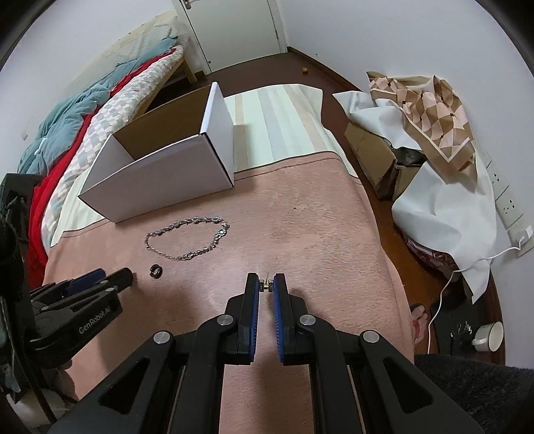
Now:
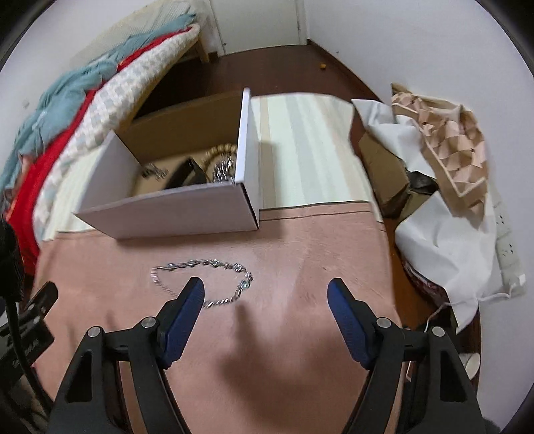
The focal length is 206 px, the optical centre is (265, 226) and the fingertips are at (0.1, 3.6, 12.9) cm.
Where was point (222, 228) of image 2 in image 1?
[202, 190]
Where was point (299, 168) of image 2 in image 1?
[268, 137]
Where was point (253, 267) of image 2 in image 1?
[230, 216]
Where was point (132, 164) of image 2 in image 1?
[126, 158]
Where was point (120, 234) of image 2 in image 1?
[119, 215]
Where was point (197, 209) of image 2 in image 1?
[175, 168]
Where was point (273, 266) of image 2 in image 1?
[247, 213]
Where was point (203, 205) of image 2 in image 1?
[180, 163]
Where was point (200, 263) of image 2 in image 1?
[184, 223]
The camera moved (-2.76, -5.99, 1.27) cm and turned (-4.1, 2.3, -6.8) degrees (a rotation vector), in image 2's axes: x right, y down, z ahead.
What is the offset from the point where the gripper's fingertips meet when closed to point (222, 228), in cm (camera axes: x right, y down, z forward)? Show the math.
Match in image 1: (202, 190)
Lens distortion: small
With the camera's turn undone = (202, 190) rotated by (4.1, -2.3, 6.8) degrees = (197, 166)
Disparity in y = 166 - 228 = -62 px
Pixels from centre = 166 - 226 = -60 px
Depth = (focal length * move down - pixels from centre * move ahead) / disparity = (206 * (-5.99) - (-60) * 1.27) / (-62) = (-1233.94 - (-76.2)) / (-62) = -1157.74 / (-62) = 18.7 cm
Right of the camera = (x - centre x) * depth / focal length = (222 - 265) * 18.7 / 206 = -3.9 cm
Down from the camera = (y - centre y) * depth / focal length = (228 - 226) * 18.7 / 206 = 0.2 cm
From the fingertips = (right, down, depth) - fingertips = (-3.9, 0.2, 18.7) - (0.1, 3.6, 12.9) = (-4.0, -3.4, 5.8) cm
Between the fingers? no
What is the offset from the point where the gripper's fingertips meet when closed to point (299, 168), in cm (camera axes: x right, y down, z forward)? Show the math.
Match in image 1: (268, 137)
Lens distortion: too large to triangulate
Depth by eye ≈ 20.8 cm
Right of the camera ≈ 3.6 cm
Down from the camera ≈ -6.1 cm
From the fingertips = (right, down, depth) - fingertips = (3.6, -6.1, 20.8) - (0.1, 3.6, 12.9) = (3.5, -9.7, 7.9) cm
Between the fingers? no
